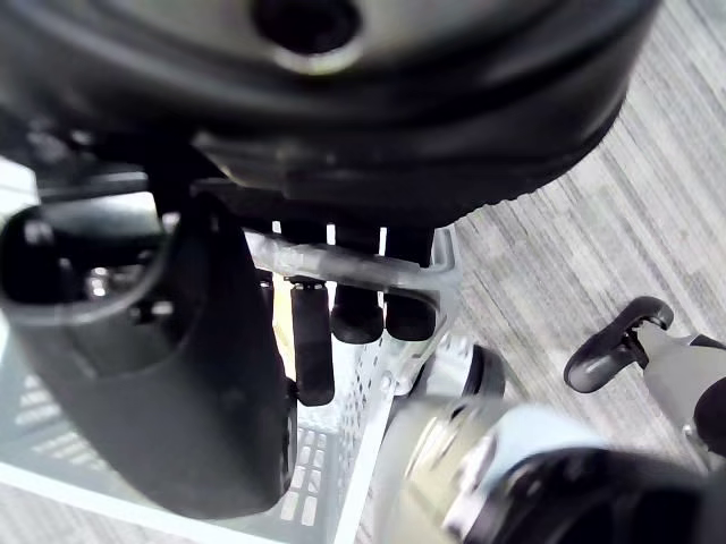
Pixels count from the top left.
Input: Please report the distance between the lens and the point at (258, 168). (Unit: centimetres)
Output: 5.2
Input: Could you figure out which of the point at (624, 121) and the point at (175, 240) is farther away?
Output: point at (624, 121)
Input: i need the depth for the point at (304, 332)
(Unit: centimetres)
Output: 11.6
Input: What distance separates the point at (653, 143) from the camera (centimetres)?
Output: 60.7
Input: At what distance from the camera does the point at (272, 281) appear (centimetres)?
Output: 10.9
